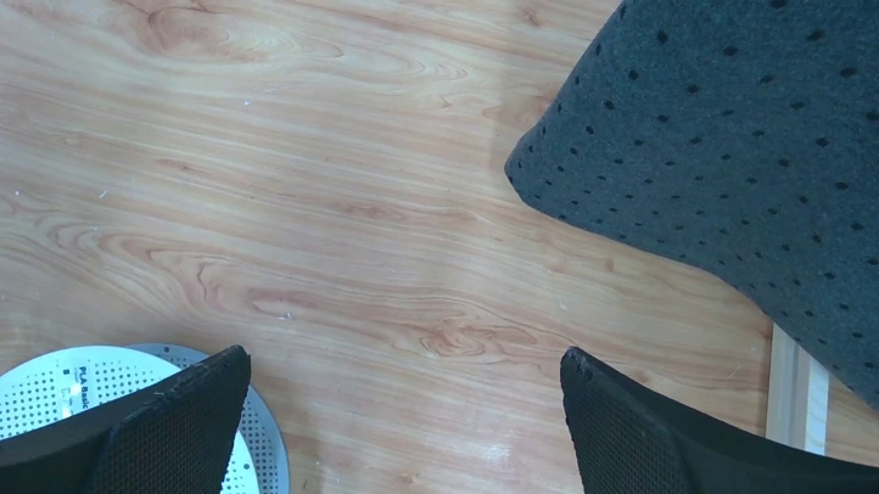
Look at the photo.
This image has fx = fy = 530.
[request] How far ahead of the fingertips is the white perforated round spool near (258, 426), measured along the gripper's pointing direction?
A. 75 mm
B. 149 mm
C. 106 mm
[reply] A.
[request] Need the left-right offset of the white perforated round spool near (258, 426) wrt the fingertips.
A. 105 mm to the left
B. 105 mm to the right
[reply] A.
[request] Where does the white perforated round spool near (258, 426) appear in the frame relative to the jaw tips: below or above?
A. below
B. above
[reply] A.
